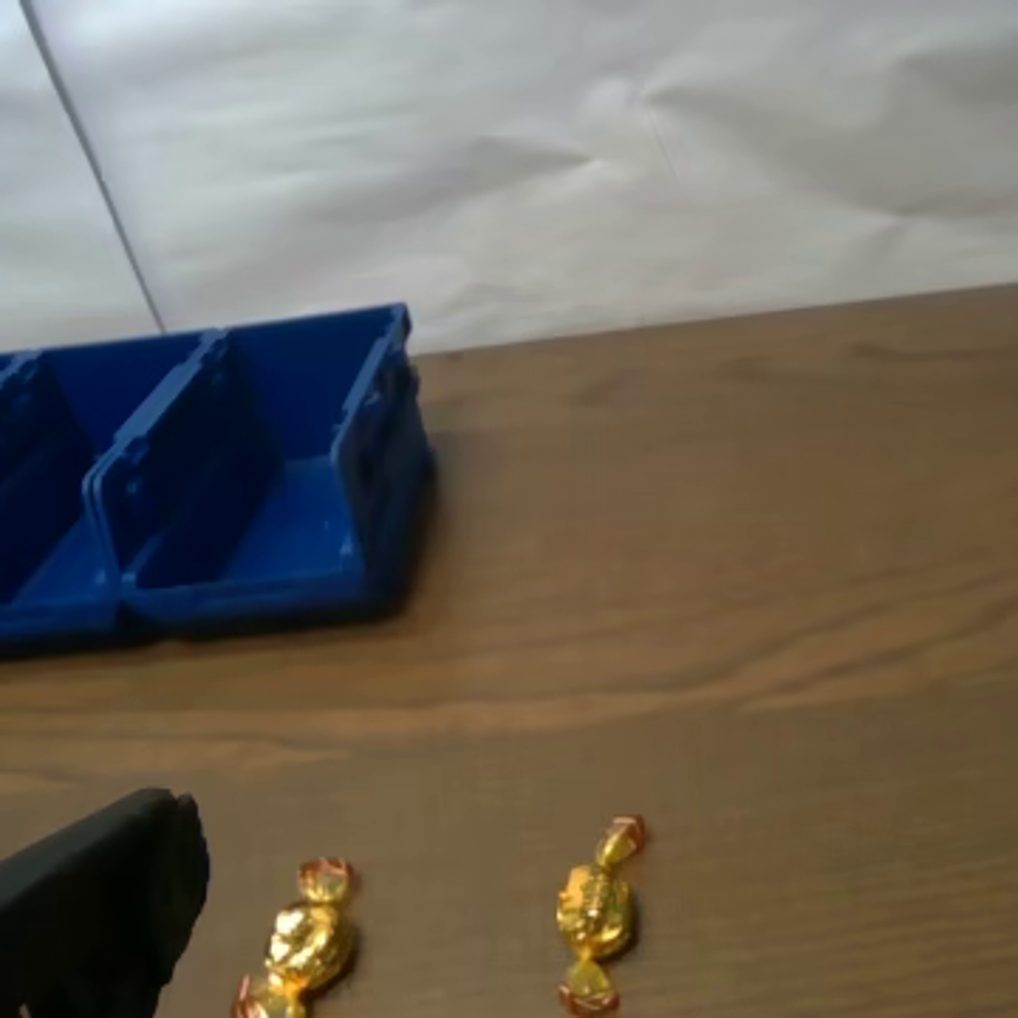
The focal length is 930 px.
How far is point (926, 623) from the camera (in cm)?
35.1
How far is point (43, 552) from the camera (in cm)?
44.9
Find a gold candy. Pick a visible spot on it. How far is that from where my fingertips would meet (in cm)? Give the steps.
Where the fingertips would meet: pixel (642, 802), depth ≈ 9.9 cm
Gold candy: pixel (598, 917), depth ≈ 25.6 cm
Forward = object depth − fingertip depth = 25.6 − 9.9 = 15.7 cm
Right of the fingertips ≈ -1.2 cm
Down from the fingertips ≈ 8.1 cm
Distance = √(forward² + right² + down²) = √(15.7² + (-1.2)² + 8.1²) = 17.7 cm
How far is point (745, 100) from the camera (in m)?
0.512
